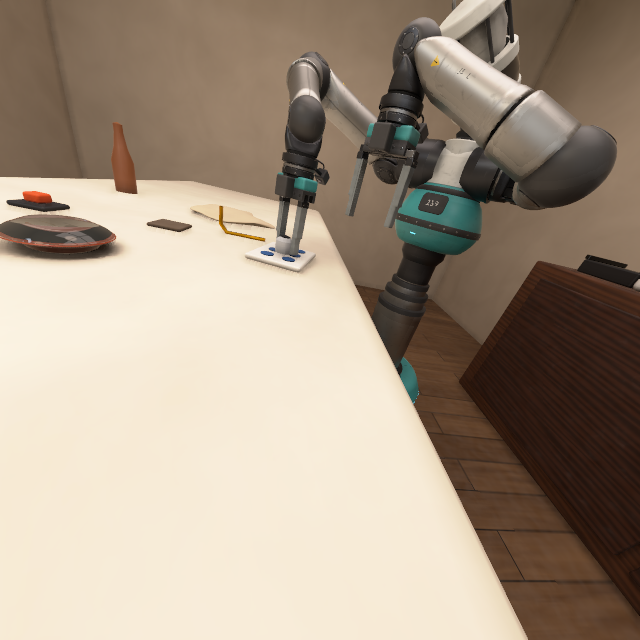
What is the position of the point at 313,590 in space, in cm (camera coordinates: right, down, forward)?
(-0.3, 12.3, 11.0)

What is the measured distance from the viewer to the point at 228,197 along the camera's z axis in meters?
1.343

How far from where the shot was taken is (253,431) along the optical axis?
17.1cm

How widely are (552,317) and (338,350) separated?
1343 millimetres

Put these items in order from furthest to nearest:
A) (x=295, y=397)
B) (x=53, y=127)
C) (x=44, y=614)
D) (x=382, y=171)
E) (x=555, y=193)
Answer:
1. (x=53, y=127)
2. (x=382, y=171)
3. (x=555, y=193)
4. (x=295, y=397)
5. (x=44, y=614)

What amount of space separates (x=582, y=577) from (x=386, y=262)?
2564 millimetres

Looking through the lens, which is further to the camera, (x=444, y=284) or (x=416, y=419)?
(x=444, y=284)

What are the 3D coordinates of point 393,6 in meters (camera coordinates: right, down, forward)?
(0.566, -2.416, 1.871)

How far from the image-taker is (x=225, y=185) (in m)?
2.393

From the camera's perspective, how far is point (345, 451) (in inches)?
6.83

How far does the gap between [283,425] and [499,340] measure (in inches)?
62.09

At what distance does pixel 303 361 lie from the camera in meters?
0.251

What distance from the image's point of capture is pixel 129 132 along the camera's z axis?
215.6cm

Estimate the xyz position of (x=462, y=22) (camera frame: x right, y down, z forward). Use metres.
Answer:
(0.261, -0.545, 0.445)

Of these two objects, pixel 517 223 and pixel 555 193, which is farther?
pixel 517 223

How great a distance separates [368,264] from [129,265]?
8.885 feet

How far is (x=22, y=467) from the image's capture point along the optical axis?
0.126 meters

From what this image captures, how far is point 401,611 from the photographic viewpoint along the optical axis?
0.111 meters

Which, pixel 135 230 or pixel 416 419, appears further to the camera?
pixel 135 230

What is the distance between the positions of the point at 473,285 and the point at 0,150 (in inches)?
153.95

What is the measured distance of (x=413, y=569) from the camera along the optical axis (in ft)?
0.409

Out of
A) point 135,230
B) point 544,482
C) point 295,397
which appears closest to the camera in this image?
point 295,397

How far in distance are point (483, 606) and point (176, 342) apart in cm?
27.4
